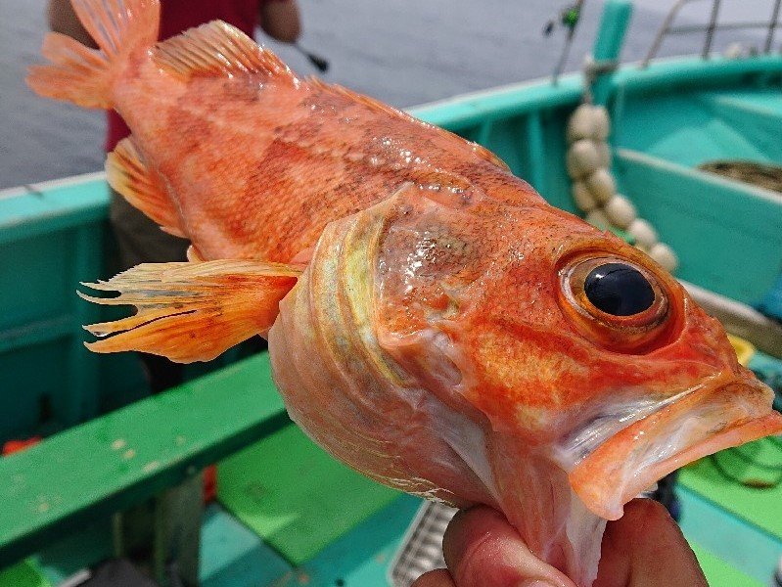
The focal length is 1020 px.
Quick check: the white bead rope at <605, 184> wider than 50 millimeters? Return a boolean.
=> true
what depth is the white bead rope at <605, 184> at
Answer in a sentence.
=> The distance between the lens and the white bead rope at <605, 184> is 262.5 centimeters.
